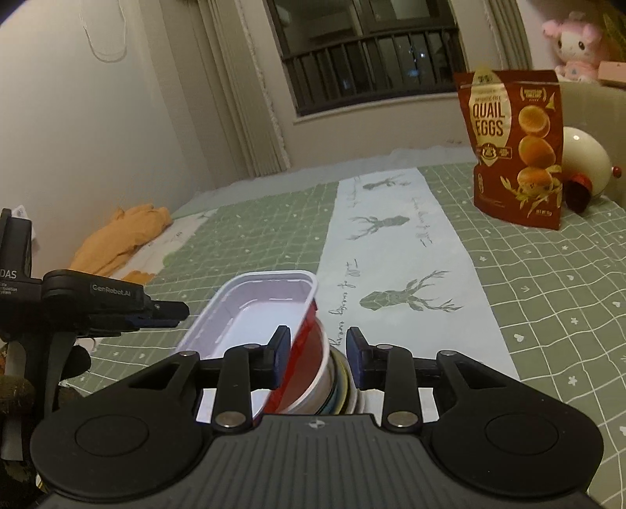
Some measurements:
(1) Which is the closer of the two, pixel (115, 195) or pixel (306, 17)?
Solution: pixel (115, 195)
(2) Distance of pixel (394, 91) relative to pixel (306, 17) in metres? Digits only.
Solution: 0.9
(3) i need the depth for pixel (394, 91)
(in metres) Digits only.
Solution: 1.9
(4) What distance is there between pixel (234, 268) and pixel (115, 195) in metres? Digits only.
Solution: 1.0
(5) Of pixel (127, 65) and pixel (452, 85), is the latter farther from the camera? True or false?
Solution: True
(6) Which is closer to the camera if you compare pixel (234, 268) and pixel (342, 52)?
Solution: pixel (234, 268)
